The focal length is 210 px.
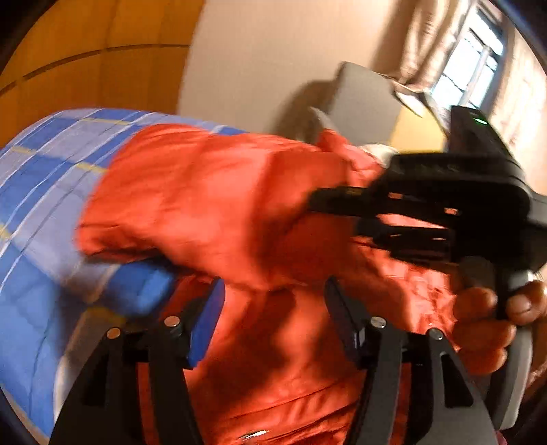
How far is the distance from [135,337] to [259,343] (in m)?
0.073

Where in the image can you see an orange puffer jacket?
(218, 195)

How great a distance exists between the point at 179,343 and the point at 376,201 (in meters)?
0.115

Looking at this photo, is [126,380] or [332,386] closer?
[126,380]

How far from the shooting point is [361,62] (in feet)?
2.985

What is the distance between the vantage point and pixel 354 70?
788 millimetres

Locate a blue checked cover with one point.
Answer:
[37,191]

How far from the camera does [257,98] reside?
1.187 m

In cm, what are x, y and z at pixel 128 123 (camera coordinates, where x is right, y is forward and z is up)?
(-28.6, 30.5, 21.1)

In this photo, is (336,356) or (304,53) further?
(304,53)

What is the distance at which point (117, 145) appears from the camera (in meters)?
0.252

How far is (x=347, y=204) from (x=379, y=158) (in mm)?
870

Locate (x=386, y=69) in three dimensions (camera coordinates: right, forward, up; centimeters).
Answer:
(72.1, 89.8, 101.6)

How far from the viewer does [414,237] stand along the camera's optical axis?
12.5 cm

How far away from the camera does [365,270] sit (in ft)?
0.544

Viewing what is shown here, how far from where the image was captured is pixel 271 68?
1.039m

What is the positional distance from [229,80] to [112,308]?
144.1cm

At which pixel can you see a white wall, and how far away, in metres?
(266, 58), 0.990 metres

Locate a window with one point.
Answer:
(471, 65)

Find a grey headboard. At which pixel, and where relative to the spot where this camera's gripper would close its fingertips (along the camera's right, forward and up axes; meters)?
(365, 99), offset (0.475, 0.714, 0.696)

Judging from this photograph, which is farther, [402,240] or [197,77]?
[197,77]

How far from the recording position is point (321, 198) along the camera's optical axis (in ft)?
0.410
